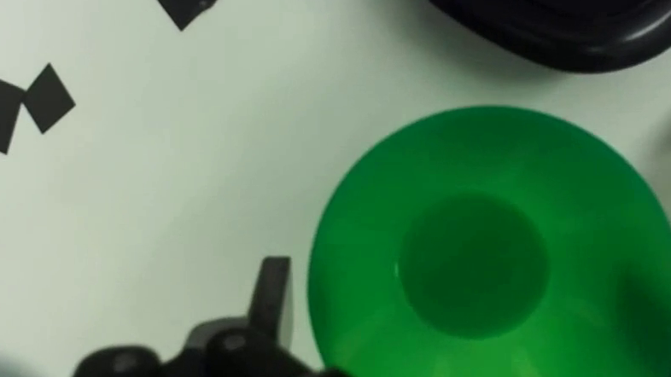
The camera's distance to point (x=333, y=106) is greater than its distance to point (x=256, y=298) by 8.3 cm.
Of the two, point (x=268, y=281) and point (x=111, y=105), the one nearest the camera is point (x=268, y=281).
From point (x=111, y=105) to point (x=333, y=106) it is 8.4 cm.
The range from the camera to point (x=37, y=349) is 23.4 cm.
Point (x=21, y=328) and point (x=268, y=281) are 14.3 cm apart.
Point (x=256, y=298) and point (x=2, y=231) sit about 15.1 cm from each other.
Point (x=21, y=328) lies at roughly 23.6 cm from the camera.
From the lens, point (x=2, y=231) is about 23.9 cm away.
